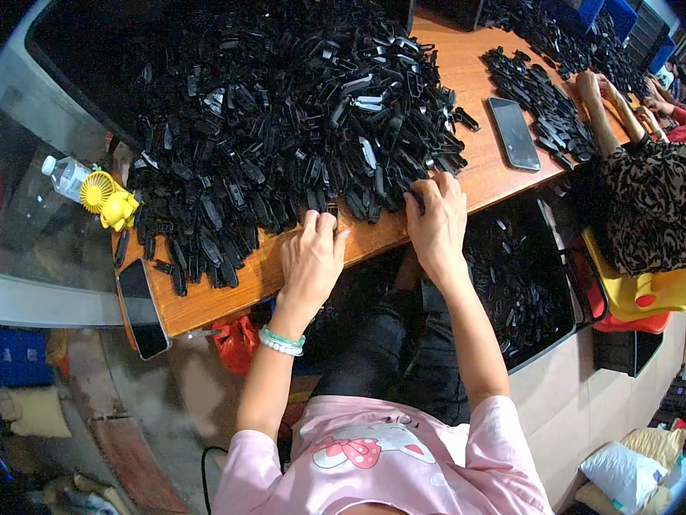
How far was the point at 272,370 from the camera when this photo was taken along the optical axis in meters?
0.299

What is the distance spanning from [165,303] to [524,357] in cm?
92.0

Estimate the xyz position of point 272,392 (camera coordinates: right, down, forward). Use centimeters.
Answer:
(-9.2, 17.4, 29.9)

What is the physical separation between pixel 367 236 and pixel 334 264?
2.90 inches

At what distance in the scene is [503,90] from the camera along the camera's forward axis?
1.286 ft

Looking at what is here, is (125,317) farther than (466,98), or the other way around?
(466,98)

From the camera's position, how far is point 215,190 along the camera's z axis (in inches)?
13.12

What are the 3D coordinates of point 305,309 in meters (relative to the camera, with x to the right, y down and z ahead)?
(-0.045, 0.061, 0.306)

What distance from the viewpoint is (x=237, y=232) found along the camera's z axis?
1.143ft

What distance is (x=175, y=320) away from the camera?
35.8 cm

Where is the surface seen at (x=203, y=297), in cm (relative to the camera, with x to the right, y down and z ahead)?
(-21.3, 6.1, 36.0)

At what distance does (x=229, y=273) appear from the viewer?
35.5 cm

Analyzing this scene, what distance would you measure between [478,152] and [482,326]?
28.5 centimetres

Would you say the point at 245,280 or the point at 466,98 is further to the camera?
the point at 466,98

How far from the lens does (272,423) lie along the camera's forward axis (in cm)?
30.0

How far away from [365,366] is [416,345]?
10.7 cm

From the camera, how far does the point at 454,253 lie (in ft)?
0.929

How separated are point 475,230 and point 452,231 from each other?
0.551 meters

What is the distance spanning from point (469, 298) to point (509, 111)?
39.2 cm

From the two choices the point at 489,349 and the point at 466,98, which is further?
the point at 466,98

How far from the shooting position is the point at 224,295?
0.359 metres
